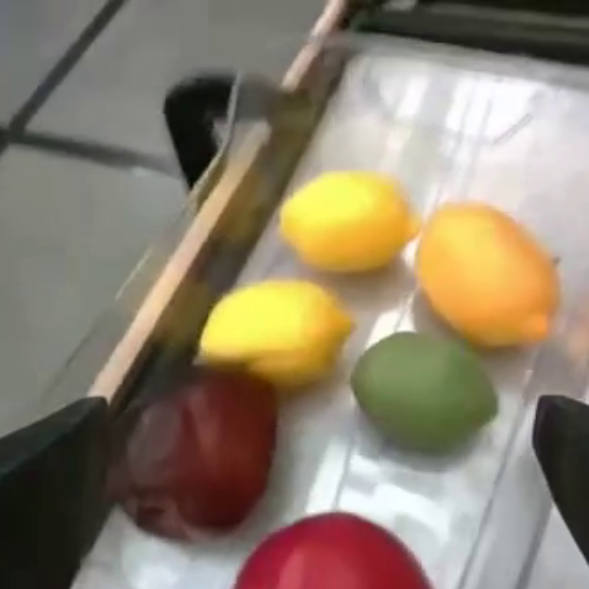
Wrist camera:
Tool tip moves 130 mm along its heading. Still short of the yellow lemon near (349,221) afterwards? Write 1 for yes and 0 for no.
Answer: 1
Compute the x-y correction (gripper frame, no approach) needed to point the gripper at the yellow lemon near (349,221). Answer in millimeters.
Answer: 27 mm to the right, 7 mm up
